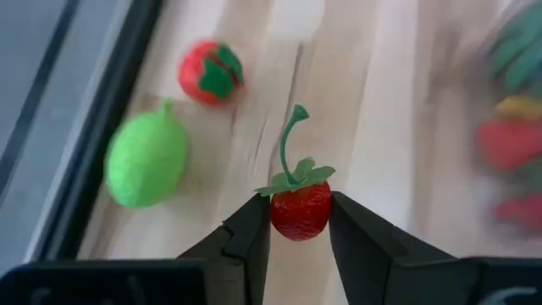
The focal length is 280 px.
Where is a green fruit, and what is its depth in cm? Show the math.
Pixel: (149, 144)
Edges: (106, 182), (188, 136)
Span in pixels = √((188 - 106)² + (182 - 136)²) = 94 px
Real span ≈ 6.0 cm
Depth = focal length × real span / span in pixels = 280 × 6.0 / 94 = 17.9 cm
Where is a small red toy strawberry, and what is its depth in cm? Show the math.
Pixel: (209, 77)
Edges: (188, 95), (232, 52)
Span in pixels = √((232 - 188)² + (95 - 52)²) = 62 px
Real span ≈ 4.4 cm
Depth = focal length × real span / span in pixels = 280 × 4.4 / 62 = 19.9 cm
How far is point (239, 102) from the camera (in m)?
0.218
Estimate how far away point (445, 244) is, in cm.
18.1
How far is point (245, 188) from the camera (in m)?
0.203
